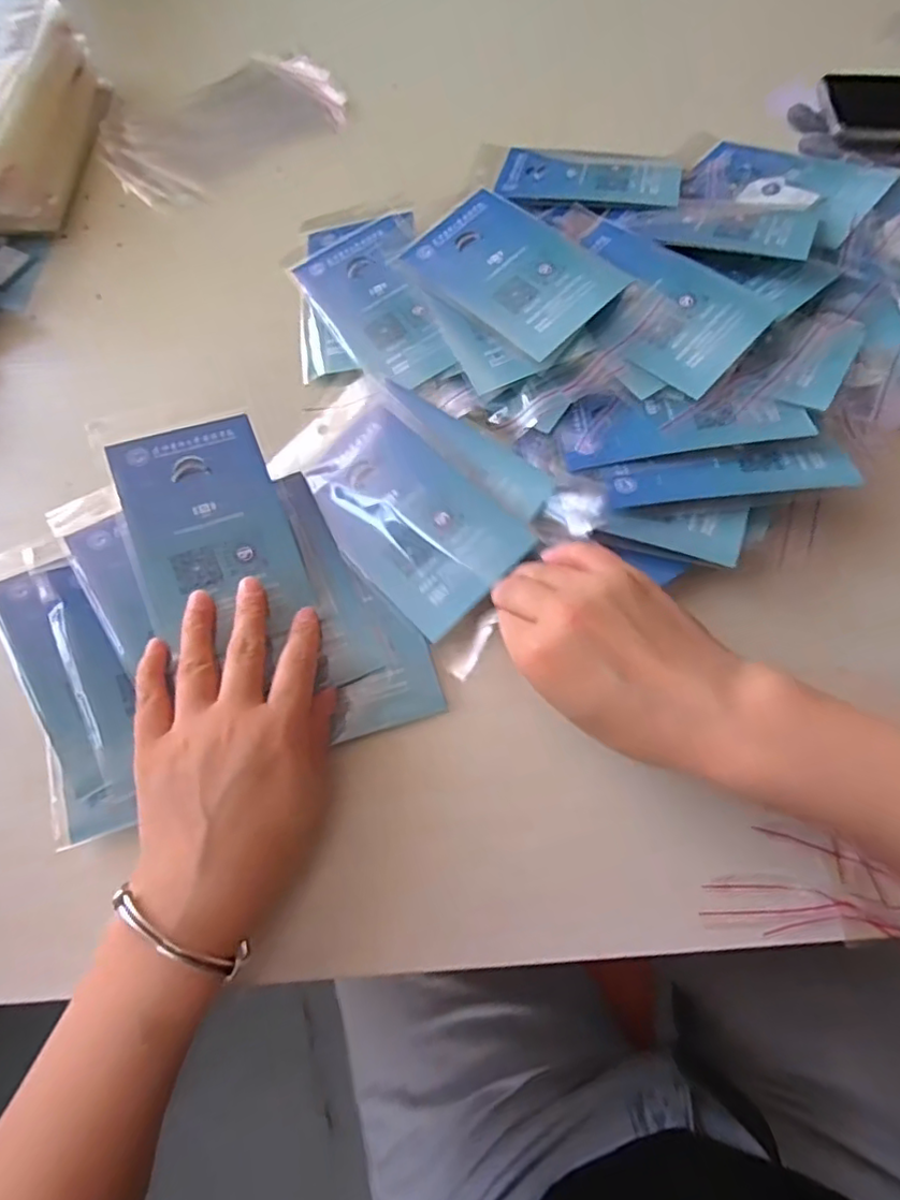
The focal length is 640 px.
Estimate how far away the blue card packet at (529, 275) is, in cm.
41.1
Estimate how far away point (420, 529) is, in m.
0.37
